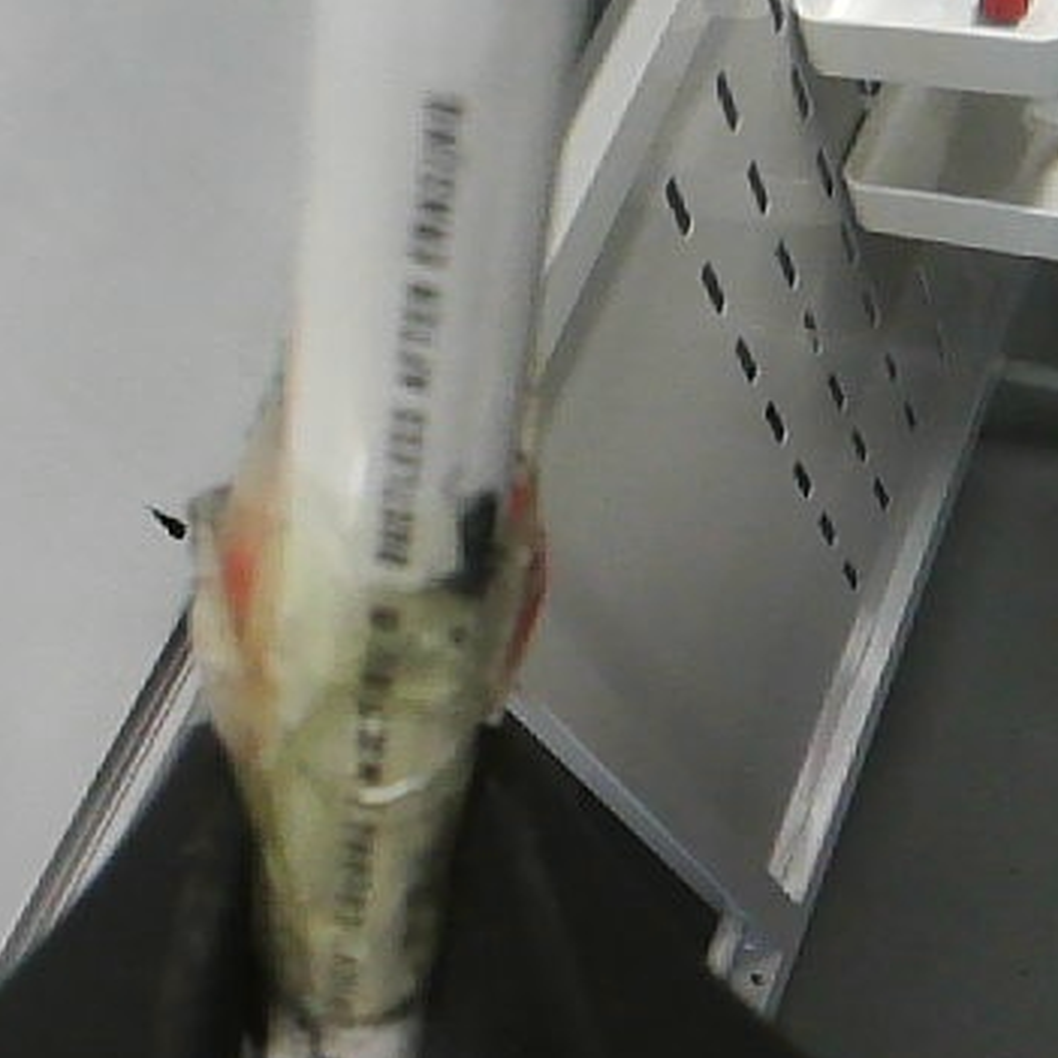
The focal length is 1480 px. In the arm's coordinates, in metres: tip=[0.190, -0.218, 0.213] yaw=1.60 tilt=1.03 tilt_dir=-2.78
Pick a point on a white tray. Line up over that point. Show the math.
White tray: pixel (884, 19)
Going straight down, the gripper lands at: (355, 835)
Offset right in the image ≈ 0.053 m
Offset up in the image ≈ 0.325 m
Image right, in the arm's axes = (cos(yaw), sin(yaw)) = (cos(1.60), sin(1.60)) = (-0.029, 1.000)
Image up, in the arm's axes = (-sin(yaw), cos(yaw)) = (-1.000, -0.029)
Move = offset right × image right + offset up × image up = 0.053 × (-0.029, 1.000) + 0.325 × (-1.000, -0.029) = (-0.327, 0.044) m
New position = tip + move = (0.190, -0.218) + (-0.327, 0.044) = (-0.137, -0.174) m
Length of the move = √((-0.327)² + 0.044²) = 0.330 m
Already lined up (within 0.02 m)? 0.330 ≥ 0.02, so no
